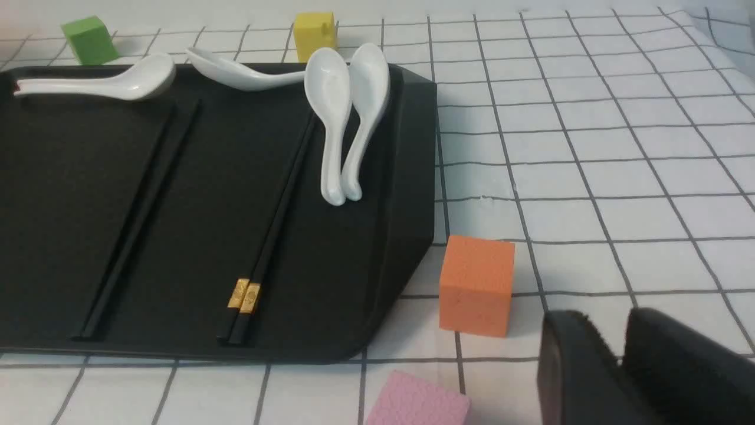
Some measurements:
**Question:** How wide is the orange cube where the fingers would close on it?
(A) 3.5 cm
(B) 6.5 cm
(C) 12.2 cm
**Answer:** A

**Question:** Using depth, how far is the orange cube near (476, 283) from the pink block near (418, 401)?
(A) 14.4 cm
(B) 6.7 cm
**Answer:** B

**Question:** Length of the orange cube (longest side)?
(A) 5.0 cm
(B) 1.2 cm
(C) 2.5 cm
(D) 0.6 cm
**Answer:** A

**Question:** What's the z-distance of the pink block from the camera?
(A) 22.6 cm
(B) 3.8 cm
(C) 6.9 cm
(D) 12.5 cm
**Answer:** A

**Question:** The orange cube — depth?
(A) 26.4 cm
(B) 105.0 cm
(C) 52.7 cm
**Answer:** A

